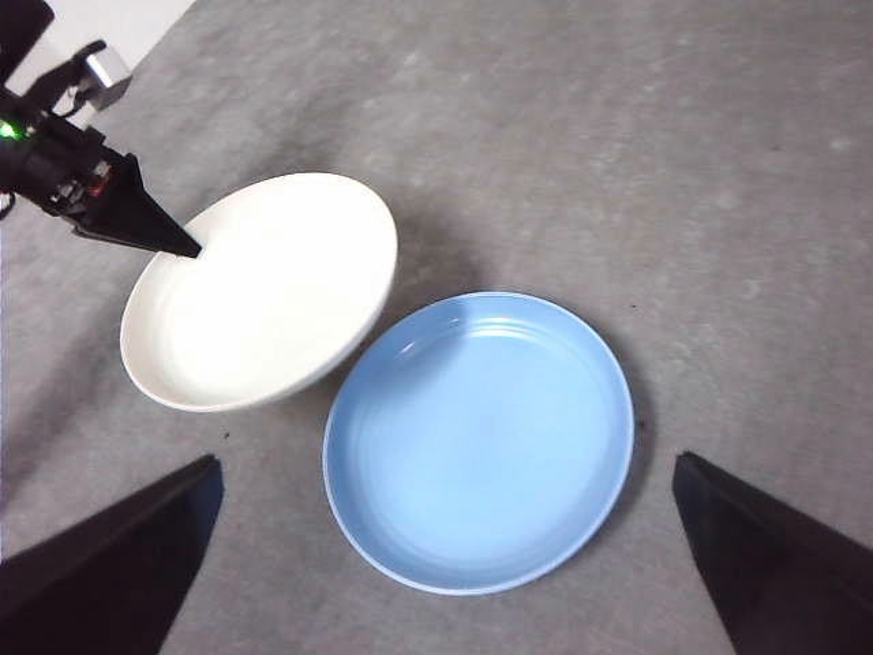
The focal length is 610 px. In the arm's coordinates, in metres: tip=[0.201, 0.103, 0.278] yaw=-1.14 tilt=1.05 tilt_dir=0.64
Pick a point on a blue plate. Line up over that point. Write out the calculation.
Blue plate: pixel (480, 440)
Going straight down, the gripper lands: below the picture
Offset right in the picture ≈ -0.063 m
Offset up in the picture ≈ 0.129 m
Picture right, in the arm's axes = (cos(yaw), sin(yaw)) = (cos(-1.14), sin(-1.14)) = (0.418, -0.909)
Picture up, in the arm's axes = (-sin(yaw), cos(yaw)) = (0.909, 0.418)
Move = offset right × picture right + offset up × picture up = -0.063 × (0.418, -0.909) + 0.129 × (0.909, 0.418) = (0.091, 0.111) m
New position = tip + move = (0.201, 0.103) + (0.091, 0.111) = (0.292, 0.214) m
Length of the move = √(0.091² + 0.111²) = 0.144 m
Lined up before moving (within 0.02 m)? 0.144 ≥ 0.02, so no
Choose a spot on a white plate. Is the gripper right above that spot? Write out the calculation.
White plate: pixel (261, 289)
Going straight down, the gripper lands: below the picture
Offset right in the picture ≈ -0.206 m
Offset up in the picture ≈ 0.239 m
Picture right, in the arm's axes = (cos(yaw), sin(yaw)) = (cos(-1.14), sin(-1.14)) = (0.418, -0.909)
Picture up, in the arm's axes = (-sin(yaw), cos(yaw)) = (0.909, 0.418)
Move = offset right × picture right + offset up × picture up = -0.206 × (0.418, -0.909) + 0.239 × (0.909, 0.418) = (0.131, 0.287) m
New position = tip + move = (0.201, 0.103) + (0.131, 0.287) = (0.332, 0.390) m
Length of the move = √(0.131² + 0.287²) = 0.315 m
Lined up (within 0.02 m)? 0.315 ≥ 0.02, so no
